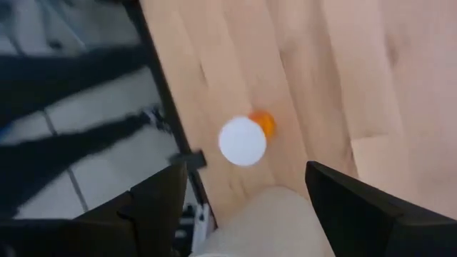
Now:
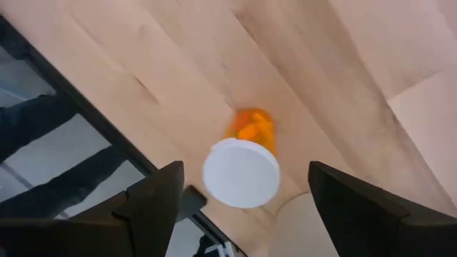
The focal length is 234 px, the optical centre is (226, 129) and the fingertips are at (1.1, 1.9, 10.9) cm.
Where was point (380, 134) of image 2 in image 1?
[339, 163]
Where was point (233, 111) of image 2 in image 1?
[252, 107]
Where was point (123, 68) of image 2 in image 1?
[195, 53]
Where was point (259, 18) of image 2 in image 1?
[293, 63]
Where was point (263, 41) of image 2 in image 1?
[289, 73]
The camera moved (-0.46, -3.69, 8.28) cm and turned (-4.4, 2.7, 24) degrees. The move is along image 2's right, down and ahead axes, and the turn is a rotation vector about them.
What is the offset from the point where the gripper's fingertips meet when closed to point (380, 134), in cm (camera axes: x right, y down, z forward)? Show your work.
Match in image 1: (339, 163)
Lens distortion: small
With the camera's turn undone = (339, 163) rotated by (4.4, -2.7, -24) degrees = (326, 99)
Disparity in x = 326 - 380 = -54 px
Pixels from centre = 326 - 226 = 100 px
Depth = (focal length * move right - pixels from centre * move ahead) / disparity = (234 * (-0.46) - 100 * 8.28) / (-54) = (-107.64 - 828) / (-54) = -935.64 / (-54) = 17.3 cm
Right of the camera = (x - centre x) * depth / focal length = (380 - 226) * 17.3 / 234 = 11.4 cm
Down from the camera = (y - centre y) * depth / focal length = (134 - 129) * 17.3 / 234 = 0.4 cm
Offset = (right, down, depth) - fingertips = (11.4, 0.4, 17.3) - (1.1, 1.9, 10.9) = (10.3, -1.5, 6.4) cm
Between the fingers? no
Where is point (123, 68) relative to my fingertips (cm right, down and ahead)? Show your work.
Match in image 1: (195, 53)
Lens distortion: small
With the camera's turn undone = (195, 53) rotated by (4.4, -2.7, -24) degrees = (150, 55)
Disparity in x = 150 - 123 = 27 px
Pixels from centre = 150 - 226 = -76 px
Depth = (focal length * move right - pixels from centre * move ahead) / disparity = (234 * (-0.46) - (-76) * 8.28) / 27 = (-107.64 - (-629.28)) / 27 = 521.64 / 27 = 19.3 cm
Right of the camera = (x - centre x) * depth / focal length = (123 - 226) * 19.3 / 234 = -8.5 cm
Down from the camera = (y - centre y) * depth / focal length = (68 - 129) * 19.3 / 234 = -5.0 cm
Offset = (right, down, depth) - fingertips = (-8.5, -5.0, 19.3) - (1.1, 1.9, 10.9) = (-9.6, -6.9, 8.4) cm
Between the fingers? no
